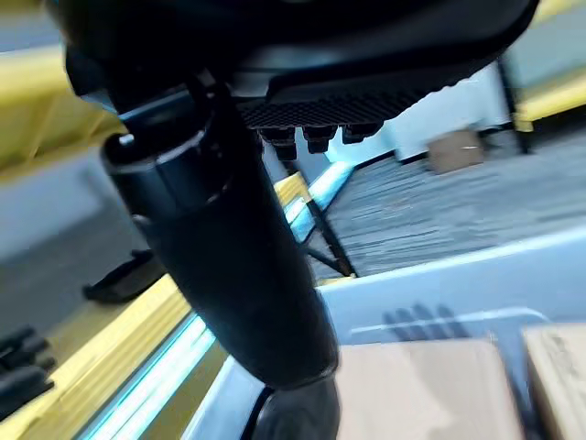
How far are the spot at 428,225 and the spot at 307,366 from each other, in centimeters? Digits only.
128
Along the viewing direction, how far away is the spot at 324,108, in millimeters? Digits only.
74
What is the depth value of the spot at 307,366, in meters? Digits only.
0.09
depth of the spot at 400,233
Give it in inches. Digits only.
51
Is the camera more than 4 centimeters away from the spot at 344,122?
yep
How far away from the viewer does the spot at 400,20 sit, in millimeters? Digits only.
49
